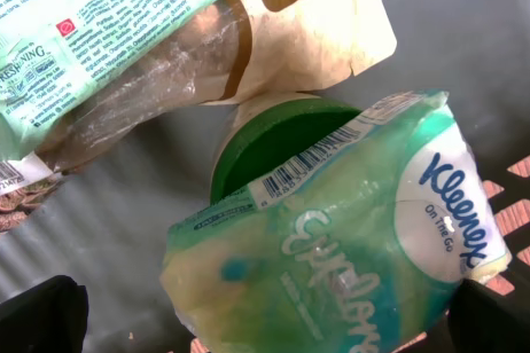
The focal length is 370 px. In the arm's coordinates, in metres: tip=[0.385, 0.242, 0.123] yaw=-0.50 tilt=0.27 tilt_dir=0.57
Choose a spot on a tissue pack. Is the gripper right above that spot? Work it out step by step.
Tissue pack: at (350, 248)
Going straight down, the gripper lands at: (255, 298)
Offset right in the picture ≈ 0.019 m
Offset up in the picture ≈ 0.019 m
Picture right, in the arm's axes = (cos(yaw), sin(yaw)) = (cos(-0.50), sin(-0.50)) = (0.878, -0.479)
Picture up, in the arm's axes = (-sin(yaw), cos(yaw)) = (0.479, 0.878)
Move = offset right · picture right + offset up · picture up = 0.019 · (0.878, -0.479) + 0.019 · (0.479, 0.878) = (0.026, 0.008) m
Goal = tip + move = (0.385, 0.242) + (0.026, 0.008) = (0.411, 0.250) m
Distance to move = √(0.026² + 0.008²) = 0.027 m
Lined up (within 0.02 m)? 0.027 ≥ 0.02, so no
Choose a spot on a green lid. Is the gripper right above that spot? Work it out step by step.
Green lid: at (258, 144)
Going straight down, the gripper lands at: (255, 298)
Offset right in the picture ≈ 0.003 m
Offset up in the picture ≈ 0.037 m
Picture right, in the arm's axes = (cos(yaw), sin(yaw)) = (cos(-0.50), sin(-0.50)) = (0.878, -0.479)
Picture up, in the arm's axes = (-sin(yaw), cos(yaw)) = (0.479, 0.878)
Move = offset right · picture right + offset up · picture up = 0.003 · (0.878, -0.479) + 0.037 · (0.479, 0.878) = (0.020, 0.031) m
Goal = tip + move = (0.385, 0.242) + (0.020, 0.031) = (0.405, 0.273) m
Distance to move = √(0.020² + 0.031²) = 0.037 m
Lined up (within 0.02 m)? 0.037 ≥ 0.02, so no
